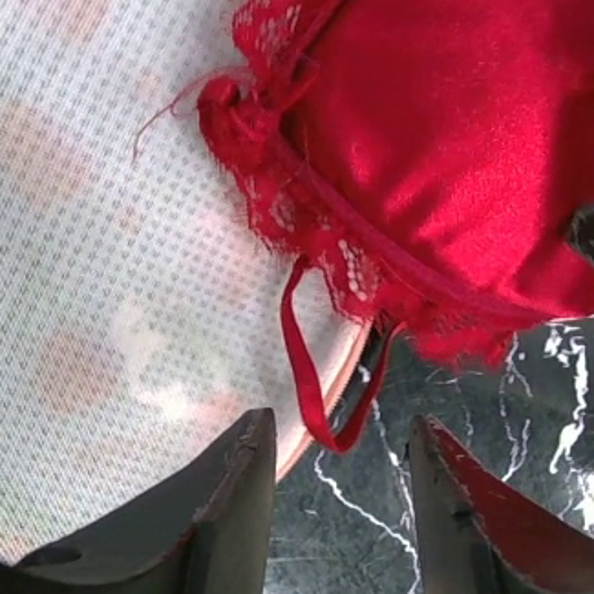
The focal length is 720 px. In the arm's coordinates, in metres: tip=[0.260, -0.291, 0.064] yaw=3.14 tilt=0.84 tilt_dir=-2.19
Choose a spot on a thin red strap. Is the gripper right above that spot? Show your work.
Thin red strap: at (307, 386)
Going straight down, the gripper lands at: (238, 374)
Error right in the picture ≈ 0.012 m
Error up in the picture ≈ 0.000 m
Picture right, in the arm's axes = (cos(yaw), sin(yaw)) = (cos(3.14), sin(3.14)) = (-1.000, 0.002)
Picture up, in the arm's axes = (-sin(yaw), cos(yaw)) = (-0.002, -1.000)
Move = error right × picture right + error up × picture up = 0.012 × (-1.000, 0.002) + 0.000 × (-0.002, -1.000) = (-0.012, 0.000) m
Goal = tip + move = (0.260, -0.291) + (-0.012, 0.000) = (0.248, -0.291) m
Distance to move = √((-0.012)² + 0.000²) = 0.012 m
Lined up (within 0.02 m)? 0.012 < 0.02, so yes
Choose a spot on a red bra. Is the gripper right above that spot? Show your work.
Red bra: at (457, 81)
Going straight down, the gripper lands at: (238, 374)
Error right in the picture ≈ 0.039 m
Error up in the picture ≈ 0.075 m
Picture right, in the arm's axes = (cos(yaw), sin(yaw)) = (cos(3.14), sin(3.14)) = (-1.000, 0.002)
Picture up, in the arm's axes = (-sin(yaw), cos(yaw)) = (-0.002, -1.000)
Move = error right × picture right + error up × picture up = 0.039 × (-1.000, 0.002) + 0.075 × (-0.002, -1.000) = (-0.039, -0.075) m
Goal = tip + move = (0.260, -0.291) + (-0.039, -0.075) = (0.221, -0.366) m
Distance to move = √((-0.039)² + (-0.075)²) = 0.085 m
Lined up (within 0.02 m)? 0.085 ≥ 0.02, so no
